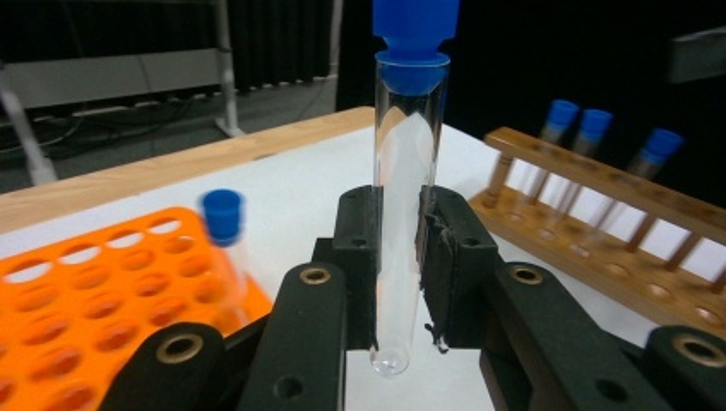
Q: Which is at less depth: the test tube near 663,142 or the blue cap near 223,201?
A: Going with the blue cap.
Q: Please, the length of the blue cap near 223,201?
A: 0.9 inches, roughly.
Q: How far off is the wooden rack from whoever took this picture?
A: Depth: 11.5 inches.
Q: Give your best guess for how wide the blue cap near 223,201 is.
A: Around 0.6 inches across.
